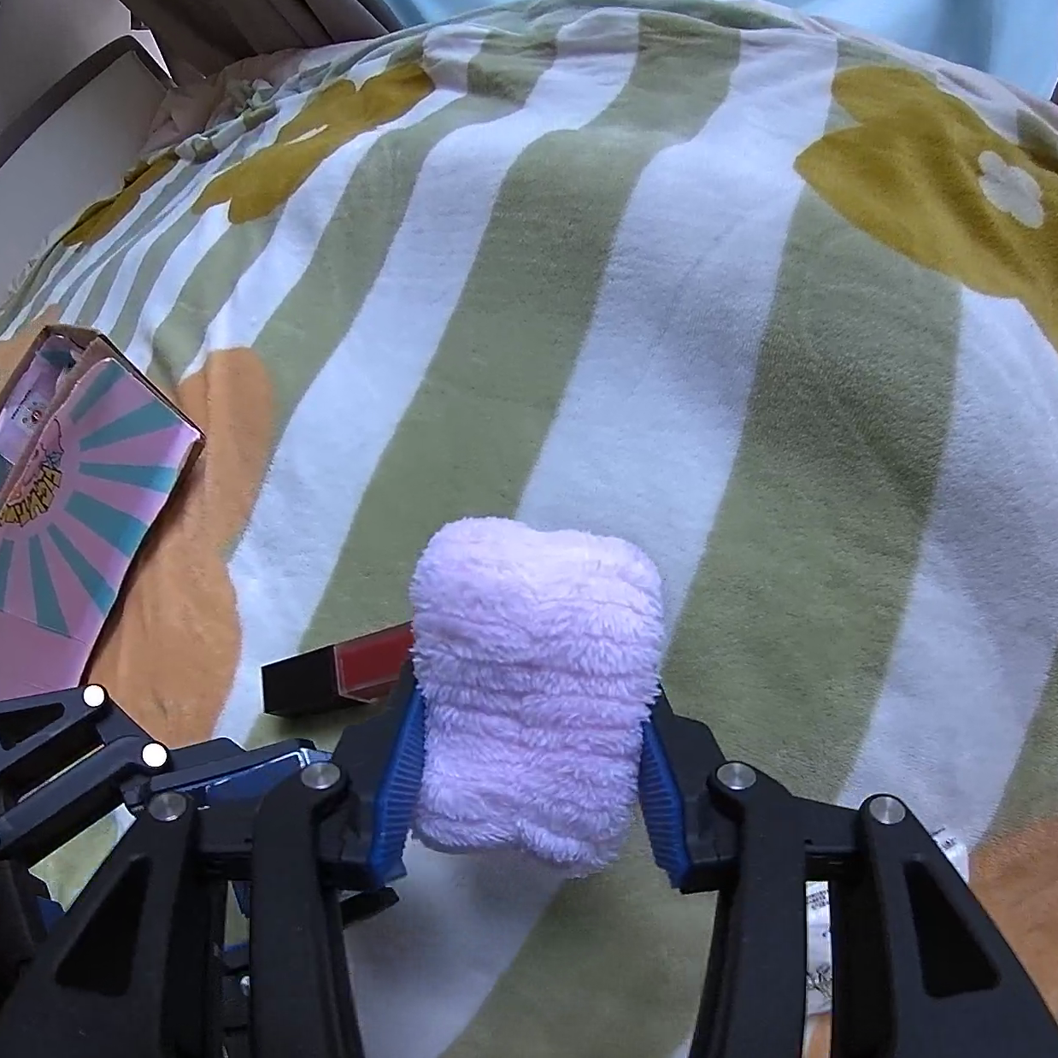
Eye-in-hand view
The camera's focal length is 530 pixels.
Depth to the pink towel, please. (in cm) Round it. 10 centimetres
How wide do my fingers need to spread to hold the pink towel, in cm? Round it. 5 centimetres
